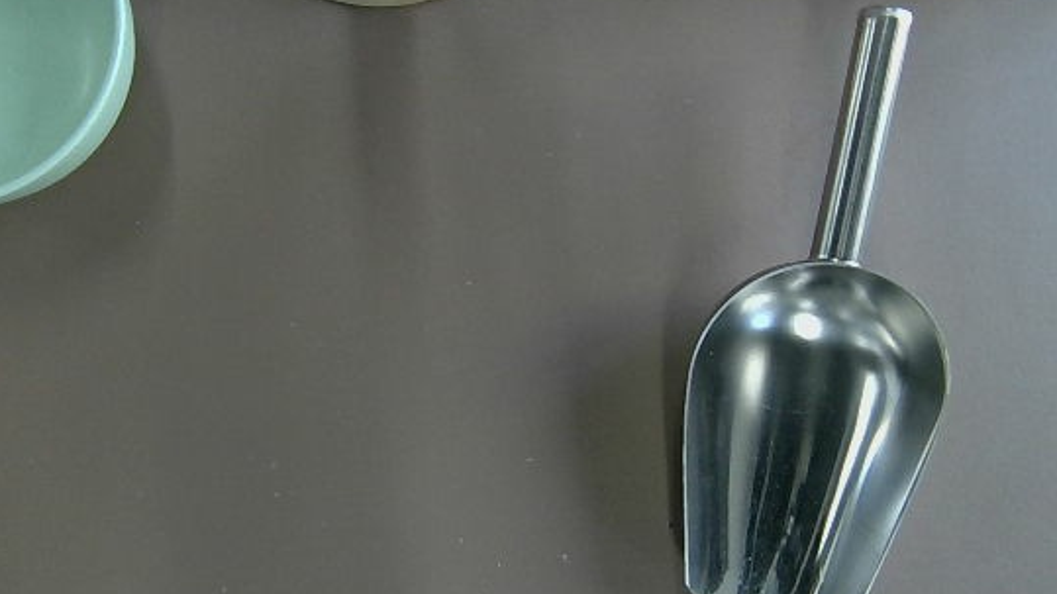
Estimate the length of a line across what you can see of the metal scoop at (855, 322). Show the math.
True size ≈ 7.9 cm
Edge pixels: (739, 288), (944, 349)
Size in the image = √((944 − 739)² + (349 − 288)²) = 214 px
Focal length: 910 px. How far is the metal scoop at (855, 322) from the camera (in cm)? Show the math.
Distance from the camera = focal length × true size ÷ size in the image = 910 × 7.9 ÷ 214 = 33.6 cm
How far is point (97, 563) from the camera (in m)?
0.370
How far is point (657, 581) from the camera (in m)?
0.371
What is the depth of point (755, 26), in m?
0.380
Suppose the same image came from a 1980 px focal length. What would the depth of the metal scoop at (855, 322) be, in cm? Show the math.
Distance from the camera = focal length × true size ÷ size in the image = 1980 × 7.9 ÷ 214 = 73.1 cm
